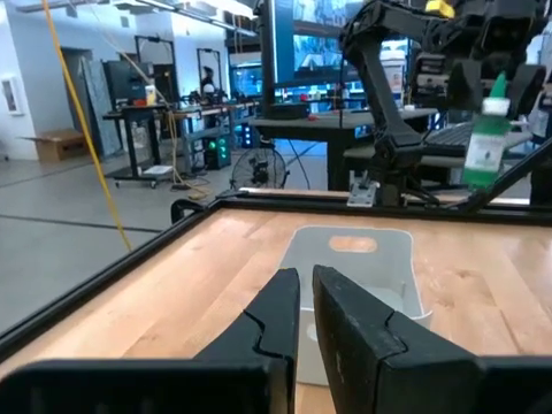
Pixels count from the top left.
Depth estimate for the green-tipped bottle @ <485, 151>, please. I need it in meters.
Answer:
0.398
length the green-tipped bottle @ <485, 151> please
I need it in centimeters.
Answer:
12.2
